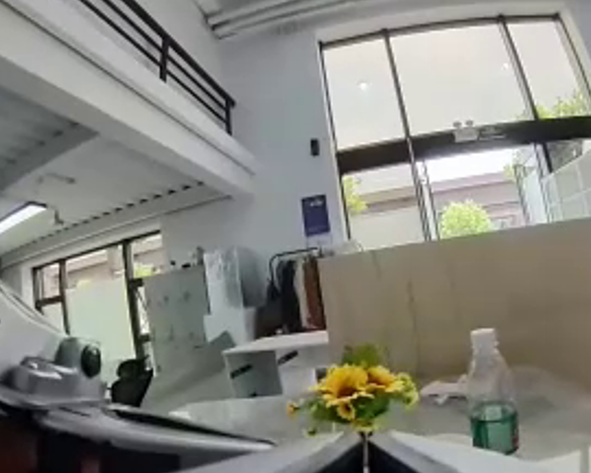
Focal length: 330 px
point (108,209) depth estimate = 4.59m.
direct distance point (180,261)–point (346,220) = 2.14m.
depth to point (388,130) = 3.90m.
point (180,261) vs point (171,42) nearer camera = Point (171,42).
